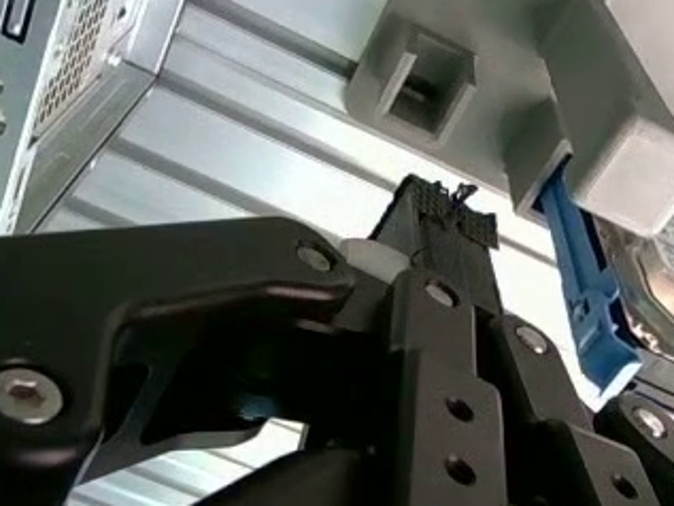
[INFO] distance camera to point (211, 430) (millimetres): 105
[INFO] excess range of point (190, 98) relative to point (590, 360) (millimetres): 137
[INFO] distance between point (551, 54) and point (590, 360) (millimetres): 145
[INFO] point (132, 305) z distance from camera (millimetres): 90
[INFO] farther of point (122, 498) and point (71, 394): point (122, 498)
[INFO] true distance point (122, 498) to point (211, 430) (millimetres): 441
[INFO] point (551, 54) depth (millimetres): 332
